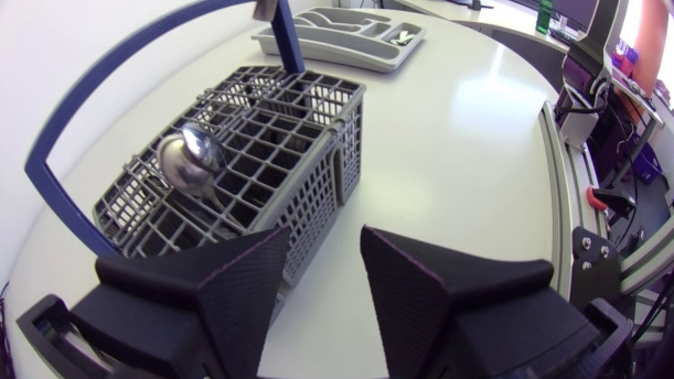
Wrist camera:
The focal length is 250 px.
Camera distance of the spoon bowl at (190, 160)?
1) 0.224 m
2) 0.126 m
2

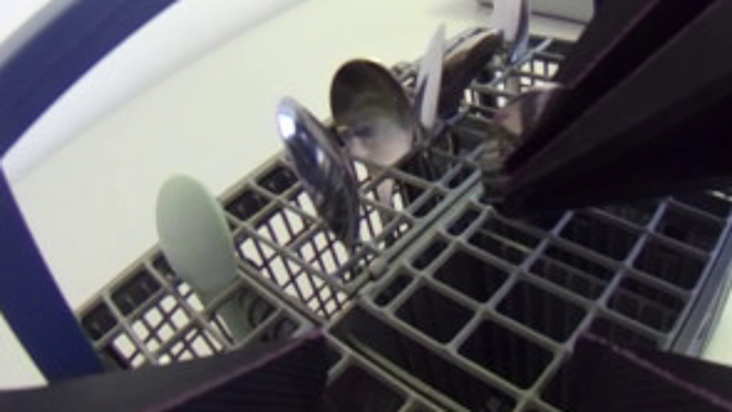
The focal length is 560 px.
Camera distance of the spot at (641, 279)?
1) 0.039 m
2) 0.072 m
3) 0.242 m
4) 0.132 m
4

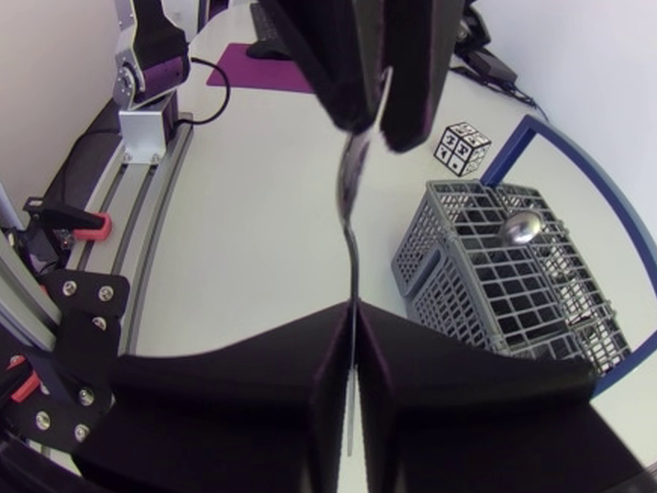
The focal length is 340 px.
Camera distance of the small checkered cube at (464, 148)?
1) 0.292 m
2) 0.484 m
2

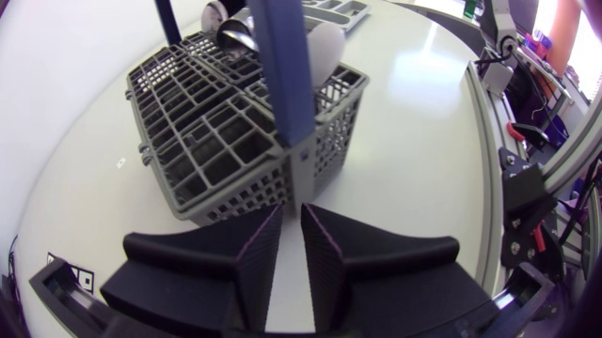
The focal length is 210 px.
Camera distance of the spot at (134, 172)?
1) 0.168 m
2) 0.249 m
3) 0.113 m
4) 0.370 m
2

